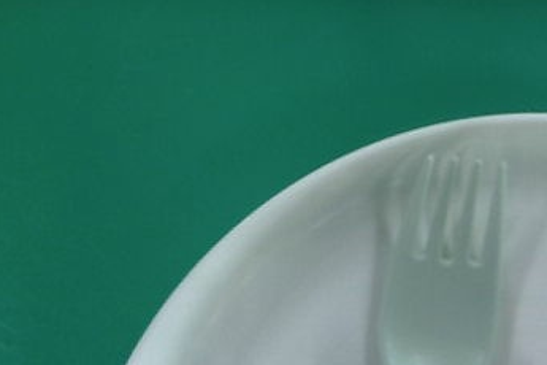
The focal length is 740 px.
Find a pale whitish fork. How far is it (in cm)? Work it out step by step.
Position in the image: (439, 288)
Opposite edges: (381, 301), (496, 309)
Apparent size = √((496 − 381)² + (309 − 301)²) = 115 px
Actual size ≈ 2.6 cm
Depth = focal length × actual size ÷ apparent size = 740 × 2.6 ÷ 115 = 16.7 cm
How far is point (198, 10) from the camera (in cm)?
17.6
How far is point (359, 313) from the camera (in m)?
0.17
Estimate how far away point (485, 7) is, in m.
0.18
